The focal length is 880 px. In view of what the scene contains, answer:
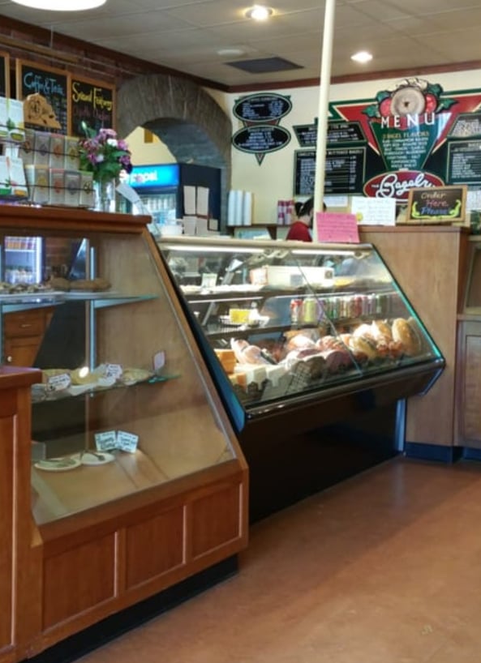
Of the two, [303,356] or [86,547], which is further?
[303,356]

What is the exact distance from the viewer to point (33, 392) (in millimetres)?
3169

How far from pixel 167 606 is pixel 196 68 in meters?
6.25

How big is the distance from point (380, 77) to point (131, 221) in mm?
5704

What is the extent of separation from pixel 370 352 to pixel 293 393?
3.50 feet

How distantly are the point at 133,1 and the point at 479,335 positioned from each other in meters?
3.40

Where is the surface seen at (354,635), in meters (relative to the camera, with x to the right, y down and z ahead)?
(0.41, 1.10, 3.21)

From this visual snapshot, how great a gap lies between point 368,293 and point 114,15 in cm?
295

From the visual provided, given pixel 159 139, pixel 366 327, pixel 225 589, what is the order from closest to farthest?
pixel 225 589
pixel 366 327
pixel 159 139

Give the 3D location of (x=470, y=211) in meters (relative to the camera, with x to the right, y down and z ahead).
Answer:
(2.08, -1.09, 8.04)

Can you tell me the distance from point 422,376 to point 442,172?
3361 millimetres

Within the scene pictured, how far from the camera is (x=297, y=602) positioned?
11.4 feet

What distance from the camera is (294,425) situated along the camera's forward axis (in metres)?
4.24

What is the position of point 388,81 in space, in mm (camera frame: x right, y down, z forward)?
(1444, -2450, 8625)

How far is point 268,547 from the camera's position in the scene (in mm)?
4111

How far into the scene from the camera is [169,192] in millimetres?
8452

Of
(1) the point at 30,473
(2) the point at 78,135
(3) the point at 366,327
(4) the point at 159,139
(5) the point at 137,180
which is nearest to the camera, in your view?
(1) the point at 30,473

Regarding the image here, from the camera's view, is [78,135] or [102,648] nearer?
[102,648]

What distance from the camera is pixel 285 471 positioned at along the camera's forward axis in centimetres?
470

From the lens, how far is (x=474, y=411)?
5.85 meters

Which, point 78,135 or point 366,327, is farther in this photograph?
point 78,135

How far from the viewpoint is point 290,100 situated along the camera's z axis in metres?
9.08

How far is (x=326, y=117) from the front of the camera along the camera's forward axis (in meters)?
6.03
